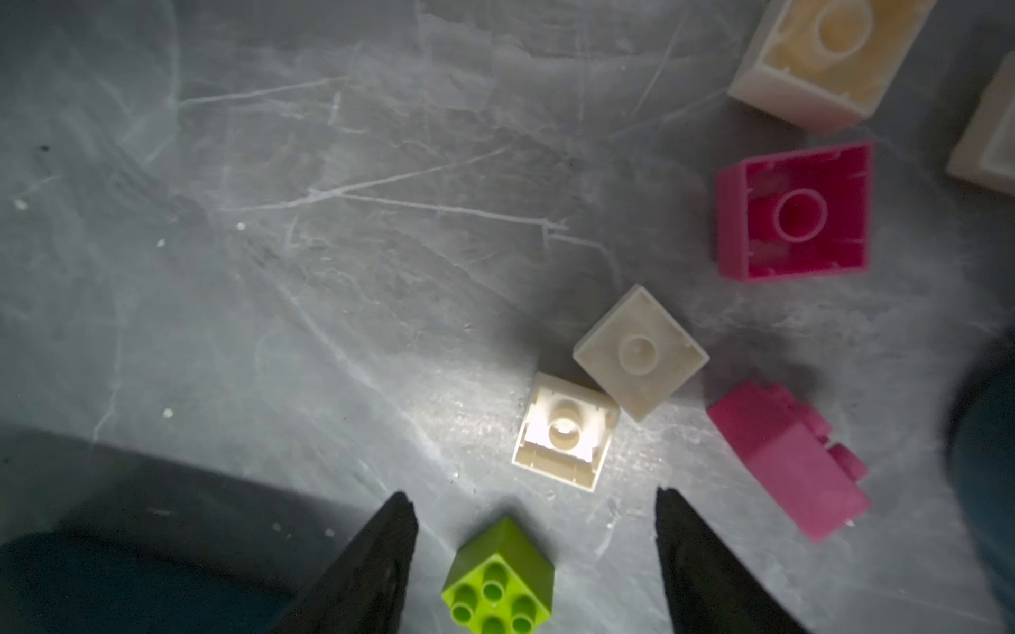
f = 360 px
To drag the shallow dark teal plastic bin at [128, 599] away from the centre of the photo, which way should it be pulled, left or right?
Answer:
left
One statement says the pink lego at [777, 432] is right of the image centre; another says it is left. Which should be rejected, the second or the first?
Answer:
the second
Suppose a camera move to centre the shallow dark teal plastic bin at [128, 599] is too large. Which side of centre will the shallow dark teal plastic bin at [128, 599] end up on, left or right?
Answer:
right
